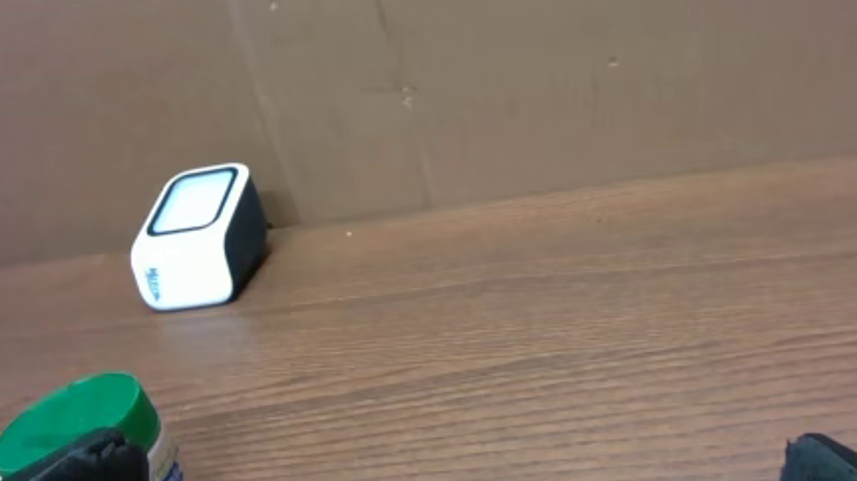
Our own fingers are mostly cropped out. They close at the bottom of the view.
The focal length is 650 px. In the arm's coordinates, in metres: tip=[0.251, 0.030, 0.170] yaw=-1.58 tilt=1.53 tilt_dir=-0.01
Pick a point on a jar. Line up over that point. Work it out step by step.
Jar: at (104, 400)
Where the gripper would land: below the image
Gap right in the image ≈ -0.206 m
Gap up in the image ≈ 0.171 m
Image right, in the arm's axes = (cos(yaw), sin(yaw)) = (cos(-1.58), sin(-1.58)) = (-0.009, -1.000)
Image up, in the arm's axes = (-sin(yaw), cos(yaw)) = (1.000, -0.009)
Move = gap right × image right + gap up × image up = -0.206 × (-0.009, -1.000) + 0.171 × (1.000, -0.009) = (0.173, 0.204) m
Goal = tip + move = (0.251, 0.030) + (0.173, 0.204) = (0.424, 0.234) m
Distance to move = √(0.173² + 0.204²) = 0.267 m
Lined up already (within 0.02 m)? 0.267 ≥ 0.02, so no
